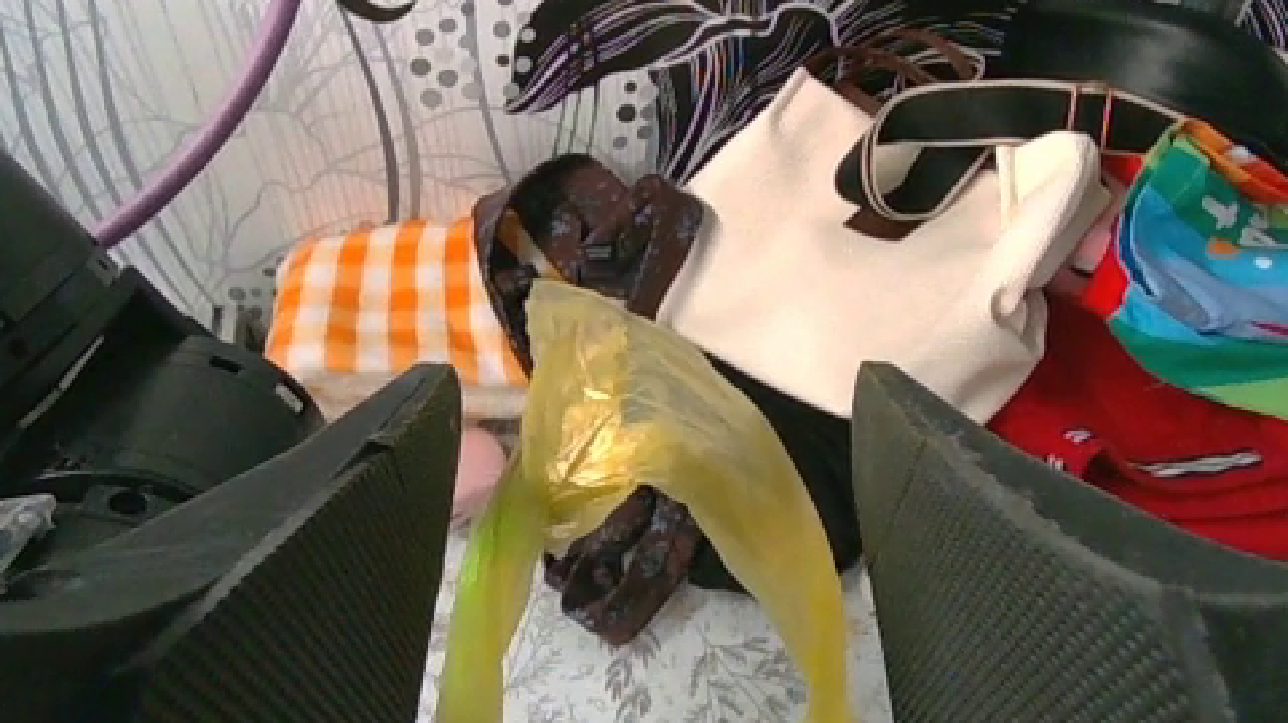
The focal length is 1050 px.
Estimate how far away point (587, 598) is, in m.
0.638
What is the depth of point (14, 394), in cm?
18.3
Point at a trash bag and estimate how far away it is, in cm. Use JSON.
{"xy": [633, 411], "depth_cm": 12.5}
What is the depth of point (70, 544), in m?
0.167
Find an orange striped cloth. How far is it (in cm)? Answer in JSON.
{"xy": [389, 298], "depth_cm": 73.1}
